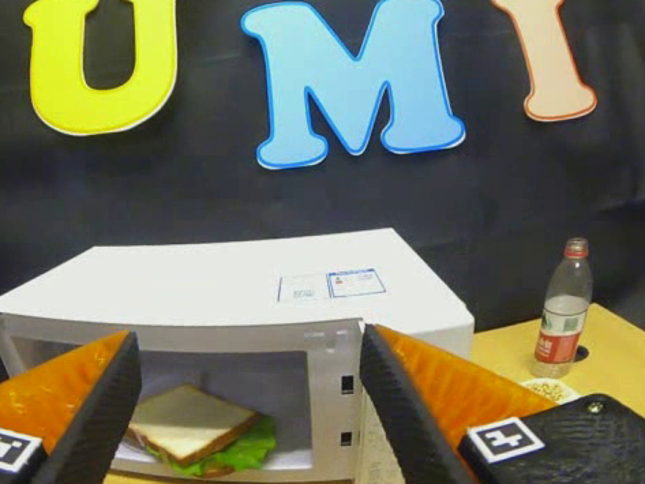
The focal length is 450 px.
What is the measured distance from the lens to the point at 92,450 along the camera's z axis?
8.9cm

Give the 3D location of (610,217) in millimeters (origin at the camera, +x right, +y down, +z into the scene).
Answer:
(555, -17, 710)

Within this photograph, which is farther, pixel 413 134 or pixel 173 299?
pixel 413 134

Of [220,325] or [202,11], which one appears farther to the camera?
[202,11]

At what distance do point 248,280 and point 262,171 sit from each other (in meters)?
0.30

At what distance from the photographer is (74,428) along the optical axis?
8.5 centimetres

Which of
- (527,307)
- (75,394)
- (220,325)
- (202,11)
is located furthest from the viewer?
(527,307)

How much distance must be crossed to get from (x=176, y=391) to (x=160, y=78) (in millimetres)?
520

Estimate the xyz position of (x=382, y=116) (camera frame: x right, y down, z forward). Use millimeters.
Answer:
(100, -220, 662)

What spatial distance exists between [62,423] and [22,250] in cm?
72.5

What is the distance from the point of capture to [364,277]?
402 millimetres

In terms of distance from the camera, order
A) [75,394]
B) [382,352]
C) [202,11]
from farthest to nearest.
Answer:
[202,11] > [382,352] > [75,394]

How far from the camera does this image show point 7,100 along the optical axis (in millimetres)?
579

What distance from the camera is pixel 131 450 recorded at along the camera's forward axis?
37.6 centimetres

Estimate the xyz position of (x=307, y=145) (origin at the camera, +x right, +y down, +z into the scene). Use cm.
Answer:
(-2.2, -16.8, 65.7)

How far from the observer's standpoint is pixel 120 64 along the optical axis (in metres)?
0.60

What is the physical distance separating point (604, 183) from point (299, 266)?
626mm

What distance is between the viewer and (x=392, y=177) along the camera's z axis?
68.1 centimetres

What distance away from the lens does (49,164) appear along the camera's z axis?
24.27 inches

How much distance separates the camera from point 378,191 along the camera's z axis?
683 millimetres

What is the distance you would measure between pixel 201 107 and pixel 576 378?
72.6 centimetres

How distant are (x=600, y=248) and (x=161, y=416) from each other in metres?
0.78

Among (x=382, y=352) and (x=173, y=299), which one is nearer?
(x=382, y=352)
